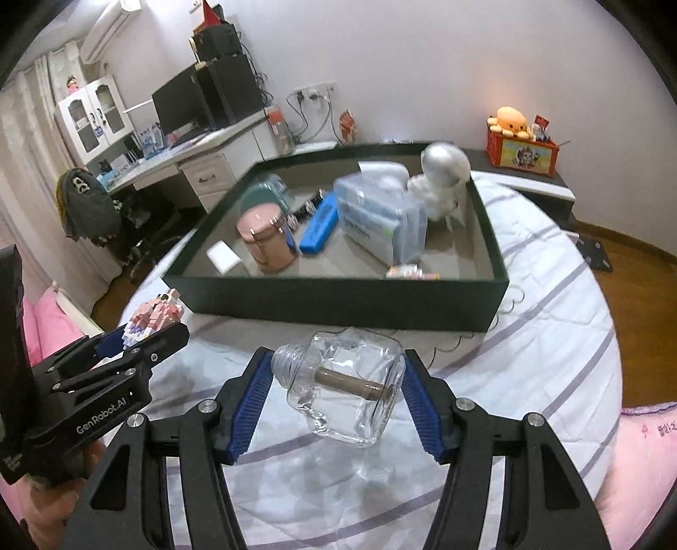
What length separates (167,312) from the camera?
0.151 m

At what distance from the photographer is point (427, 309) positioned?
0.158 m

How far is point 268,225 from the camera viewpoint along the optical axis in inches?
8.56

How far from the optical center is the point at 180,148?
3.559 ft

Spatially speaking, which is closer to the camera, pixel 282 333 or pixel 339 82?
pixel 282 333

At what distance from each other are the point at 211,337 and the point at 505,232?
0.988 ft

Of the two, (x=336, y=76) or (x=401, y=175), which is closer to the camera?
(x=401, y=175)

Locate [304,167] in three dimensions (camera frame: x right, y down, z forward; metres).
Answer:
(-0.040, -0.171, 0.333)

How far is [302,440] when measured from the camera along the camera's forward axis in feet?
0.479

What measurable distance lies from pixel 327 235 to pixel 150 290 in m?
0.245

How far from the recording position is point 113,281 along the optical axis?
5.915 ft

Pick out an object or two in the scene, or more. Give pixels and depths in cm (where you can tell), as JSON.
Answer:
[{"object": "quilt", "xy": [550, 339], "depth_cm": 14.2}, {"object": "dark box", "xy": [339, 301], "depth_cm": 17.0}, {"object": "glass bottle", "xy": [343, 387]}]

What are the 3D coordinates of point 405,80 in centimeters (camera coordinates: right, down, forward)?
(33.9, -98.1, 89.1)

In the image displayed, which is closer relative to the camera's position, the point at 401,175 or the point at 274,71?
the point at 401,175

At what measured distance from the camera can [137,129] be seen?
1.449 metres

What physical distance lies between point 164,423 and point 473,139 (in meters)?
1.439

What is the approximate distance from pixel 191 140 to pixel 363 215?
1.451 metres

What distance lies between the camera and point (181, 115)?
1.135 m
